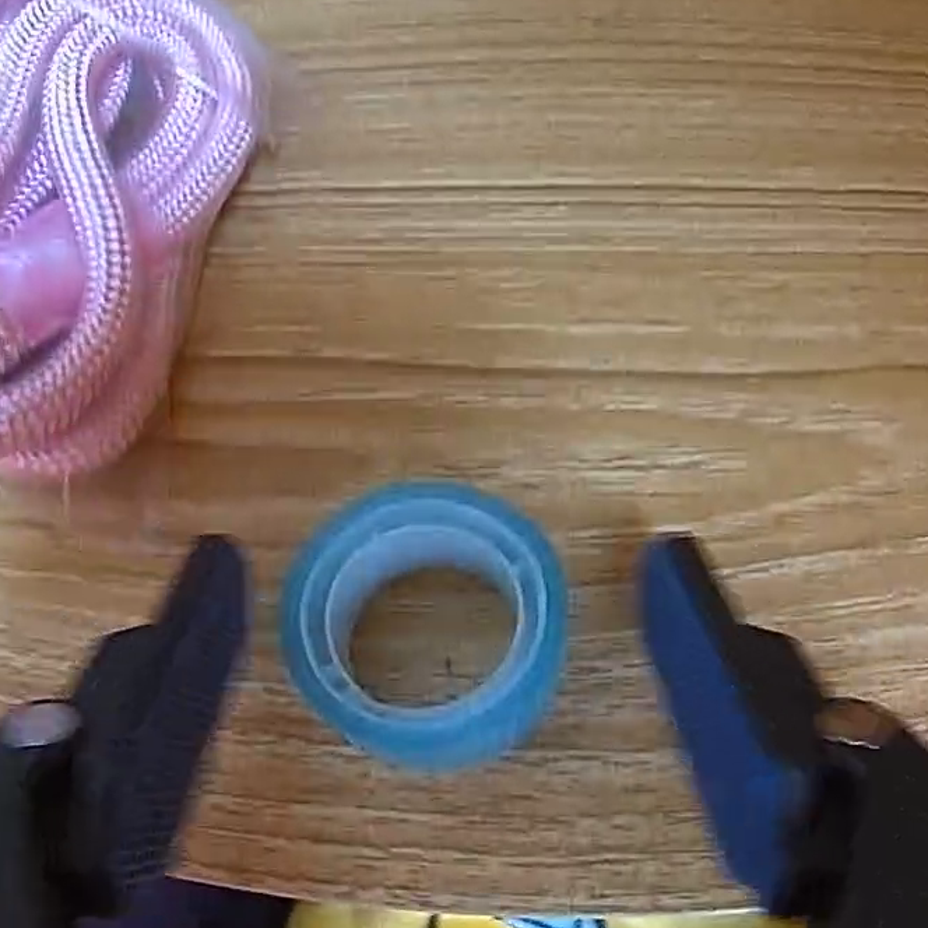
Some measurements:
**Question:** Is the blue tape roll's width under 61 mm? Reply YES or NO.
**Answer:** YES

